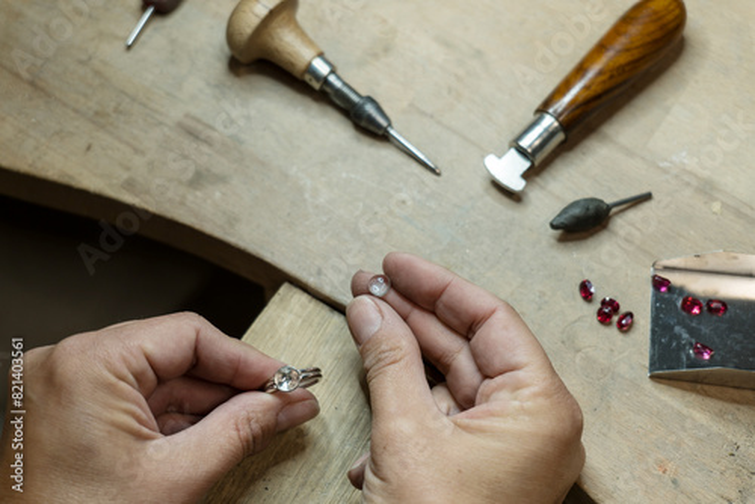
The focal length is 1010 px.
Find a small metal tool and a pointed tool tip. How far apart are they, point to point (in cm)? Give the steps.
Small metal tool: at (589, 213), depth ≈ 39.9 cm
Pointed tool tip: at (411, 150), depth ≈ 41.8 cm
Gap in the image plane ≈ 7.5 cm
Depth gap = 41.8 - 39.9 = 1.9 cm
Straight-line distance = sqrt(gap in the image plane^2 + depth gap^2) = sqrt(7.5^2 + 1.9^2) = 7.7 cm
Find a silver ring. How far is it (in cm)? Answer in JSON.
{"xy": [292, 379], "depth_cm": 35.9}
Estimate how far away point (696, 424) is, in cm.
37.7
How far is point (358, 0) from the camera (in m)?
0.452
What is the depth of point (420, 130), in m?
0.426
